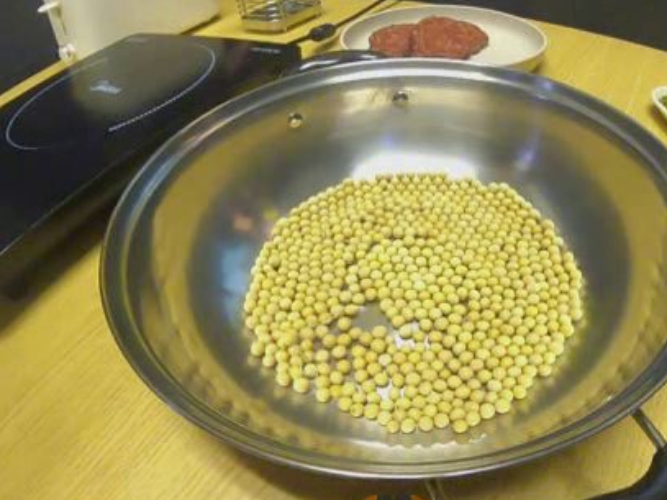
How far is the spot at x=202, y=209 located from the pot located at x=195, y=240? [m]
distance from the spot at x=202, y=209 to the pot located at x=195, y=240 is roughly 0.021 metres
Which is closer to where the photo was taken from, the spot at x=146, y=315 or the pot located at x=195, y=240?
Of the spot at x=146, y=315 and the pot located at x=195, y=240, the camera is closer to the spot at x=146, y=315.
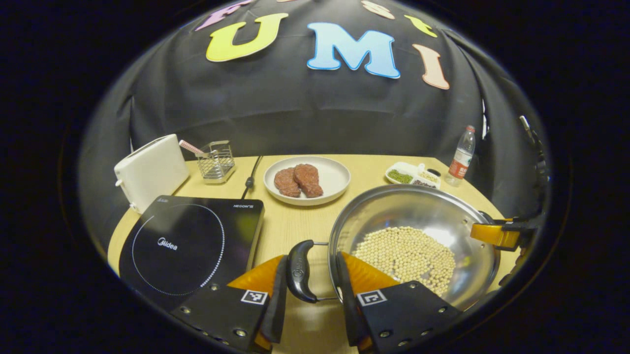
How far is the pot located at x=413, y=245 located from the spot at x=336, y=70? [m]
distance from the pot located at x=413, y=245 to the spot at x=336, y=70 is roughly 0.617 metres
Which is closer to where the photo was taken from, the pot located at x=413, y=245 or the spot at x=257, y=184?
Of the pot located at x=413, y=245 and the spot at x=257, y=184, the camera is closer to the pot located at x=413, y=245.
